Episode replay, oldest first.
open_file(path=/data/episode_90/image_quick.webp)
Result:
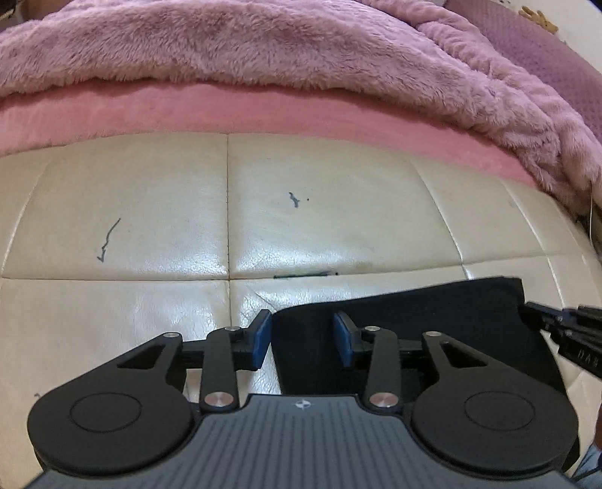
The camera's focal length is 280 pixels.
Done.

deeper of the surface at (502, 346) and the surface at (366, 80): The surface at (366, 80)
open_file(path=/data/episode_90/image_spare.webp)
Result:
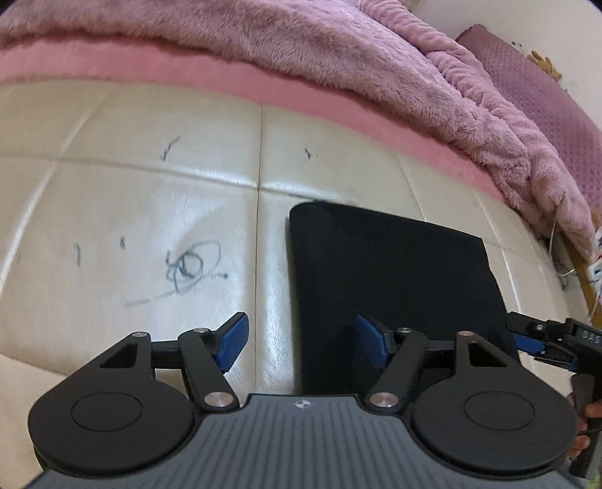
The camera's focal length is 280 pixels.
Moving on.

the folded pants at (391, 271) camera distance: 21 centimeters
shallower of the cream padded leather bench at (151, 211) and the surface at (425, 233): The cream padded leather bench at (151, 211)
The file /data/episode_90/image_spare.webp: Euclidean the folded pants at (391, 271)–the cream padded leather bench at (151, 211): 19 centimeters
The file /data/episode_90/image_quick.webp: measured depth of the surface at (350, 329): 12 centimeters
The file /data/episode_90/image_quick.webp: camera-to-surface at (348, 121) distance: 29 centimeters
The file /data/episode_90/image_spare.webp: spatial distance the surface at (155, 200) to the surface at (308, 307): 14 centimeters
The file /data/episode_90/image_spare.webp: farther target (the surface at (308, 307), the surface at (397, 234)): The surface at (397, 234)
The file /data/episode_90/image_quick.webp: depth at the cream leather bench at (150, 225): 18 centimeters
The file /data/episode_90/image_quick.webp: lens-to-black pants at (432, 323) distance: 17 centimeters
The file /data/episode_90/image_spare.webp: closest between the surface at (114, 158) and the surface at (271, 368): The surface at (271, 368)
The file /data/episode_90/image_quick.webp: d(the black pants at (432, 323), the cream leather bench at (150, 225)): 21 centimeters
